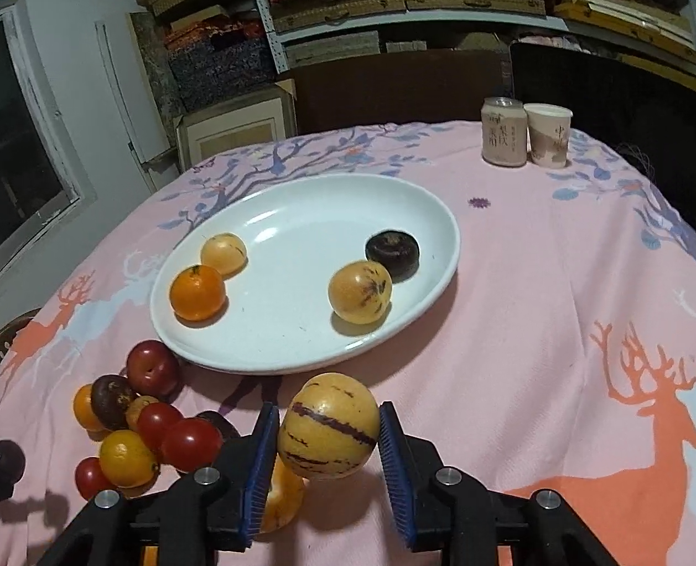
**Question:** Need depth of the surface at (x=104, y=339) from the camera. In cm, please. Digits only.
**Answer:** 27

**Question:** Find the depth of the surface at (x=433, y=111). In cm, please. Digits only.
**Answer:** 119

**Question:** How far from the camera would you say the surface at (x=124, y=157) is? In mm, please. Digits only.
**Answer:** 1246

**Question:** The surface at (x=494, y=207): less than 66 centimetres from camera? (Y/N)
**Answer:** Y

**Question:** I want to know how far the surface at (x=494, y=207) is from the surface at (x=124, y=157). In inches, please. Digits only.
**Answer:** 62

